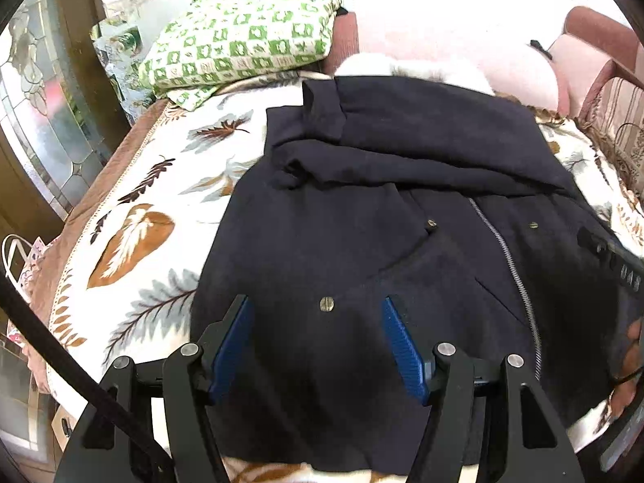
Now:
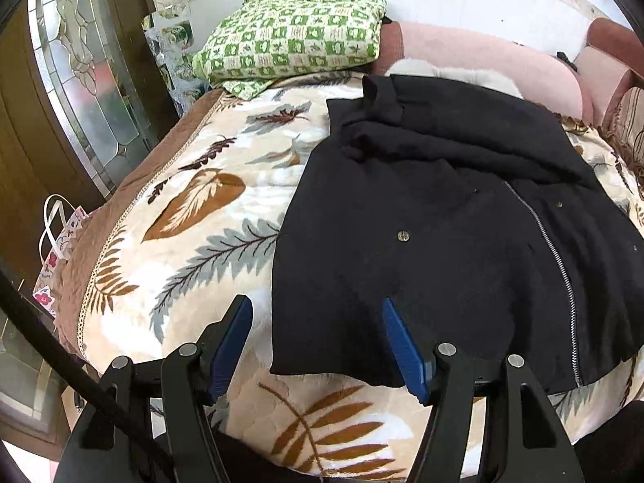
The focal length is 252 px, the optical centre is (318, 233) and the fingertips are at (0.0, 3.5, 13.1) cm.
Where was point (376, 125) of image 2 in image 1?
[312, 145]
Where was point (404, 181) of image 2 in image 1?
[342, 214]
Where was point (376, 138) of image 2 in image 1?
[309, 163]
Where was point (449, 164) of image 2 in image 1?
[398, 188]
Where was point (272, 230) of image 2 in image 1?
[195, 283]
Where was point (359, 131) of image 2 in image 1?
[289, 156]
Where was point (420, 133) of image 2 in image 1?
[364, 151]
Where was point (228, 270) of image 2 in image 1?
[158, 328]
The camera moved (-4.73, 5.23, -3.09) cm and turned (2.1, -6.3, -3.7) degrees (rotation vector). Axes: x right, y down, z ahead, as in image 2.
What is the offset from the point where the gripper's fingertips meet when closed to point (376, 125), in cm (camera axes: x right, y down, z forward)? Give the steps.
Match in image 1: (312, 145)
Lens distortion: too large to triangulate
Estimated depth ≈ 29.2 cm
Right of the camera ≈ 7.4 cm
Down from the camera ≈ -13.7 cm
Offset = (right, down, depth) - fingertips = (7.4, -13.7, 29.2) - (0.0, 3.5, 13.1) = (7.4, -17.2, 16.1) cm
Would closing now pinch that exact spot? no
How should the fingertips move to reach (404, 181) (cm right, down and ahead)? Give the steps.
Match in image 1: (342, 214)
Lens distortion: too large to triangulate
Estimated depth ≈ 24.2 cm
Right of the camera ≈ 8.8 cm
Down from the camera ≈ -5.4 cm
Offset = (right, down, depth) - fingertips = (8.8, -5.4, 24.2) - (0.0, 3.5, 13.1) = (8.8, -8.9, 11.1) cm
Would closing now pinch that exact spot? no
